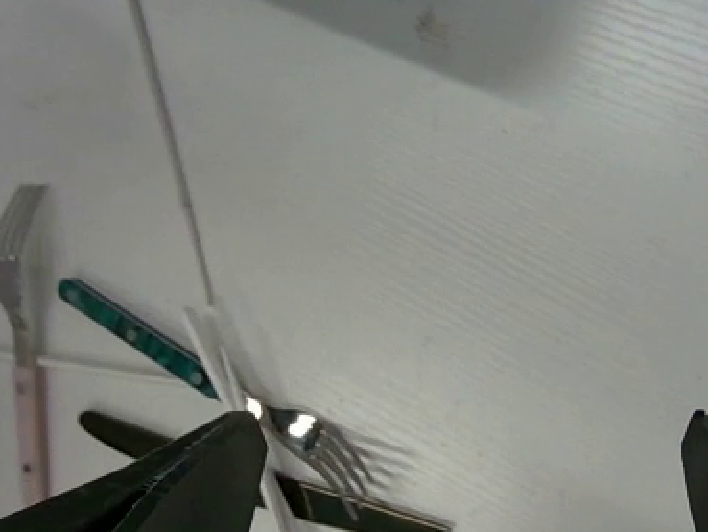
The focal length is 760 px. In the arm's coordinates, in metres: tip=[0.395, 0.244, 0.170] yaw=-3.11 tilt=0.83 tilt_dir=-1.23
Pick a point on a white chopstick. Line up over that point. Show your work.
White chopstick: pixel (162, 116)
Going straight down, the gripper lands at: (606, 342)
Gap right in the picture ~ -0.221 m
Gap up in the picture ~ 0.108 m
Picture right, in the arm's axes = (cos(yaw), sin(yaw)) = (cos(-3.11), sin(-3.11)) = (-1.000, -0.032)
Picture up, in the arm's axes = (-sin(yaw), cos(yaw)) = (0.032, -1.000)
Move = gap right * picture right + gap up * picture up = -0.221 * (-1.000, -0.032) + 0.108 * (0.032, -1.000) = (0.224, -0.101) m
Target = tip + move = (0.395, 0.244) + (0.224, -0.101) = (0.619, 0.143) m
Length of the move = sqrt(0.224**2 + (-0.101)**2) = 0.246 m
Lined up before moving (within 0.02 m)? 0.246 >= 0.02, so no
